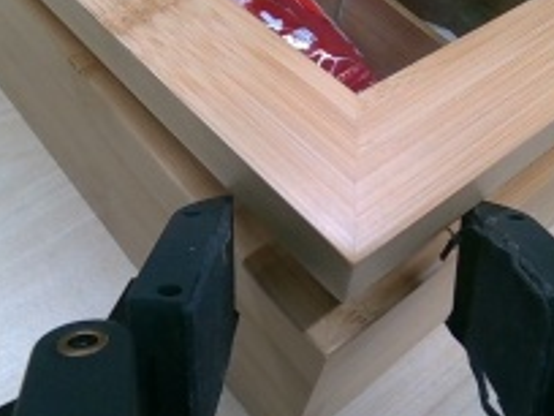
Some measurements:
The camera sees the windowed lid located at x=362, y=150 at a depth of 8.8 cm.
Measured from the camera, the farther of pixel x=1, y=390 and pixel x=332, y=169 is pixel x=1, y=390.
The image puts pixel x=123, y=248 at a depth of 18.8 cm.
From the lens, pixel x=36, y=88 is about 18.0 cm away.
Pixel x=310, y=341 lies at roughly 10.0 cm from the camera.
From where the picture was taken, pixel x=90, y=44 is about 11.5 cm away.
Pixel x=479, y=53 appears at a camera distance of 10.1 cm.
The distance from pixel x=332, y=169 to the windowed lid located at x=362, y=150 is 0.6 cm.
